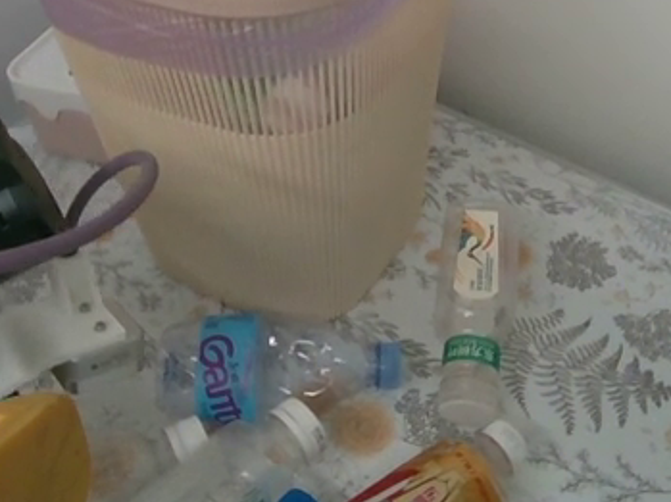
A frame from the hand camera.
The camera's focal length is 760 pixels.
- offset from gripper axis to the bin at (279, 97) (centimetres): 7.3 left, 8.3 down
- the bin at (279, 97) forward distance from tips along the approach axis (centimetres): 31.6
